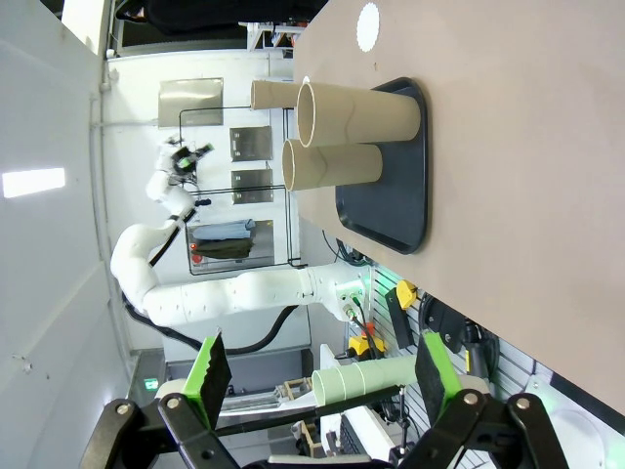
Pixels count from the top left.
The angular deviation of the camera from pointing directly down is 73°.
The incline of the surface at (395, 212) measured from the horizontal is 1°.
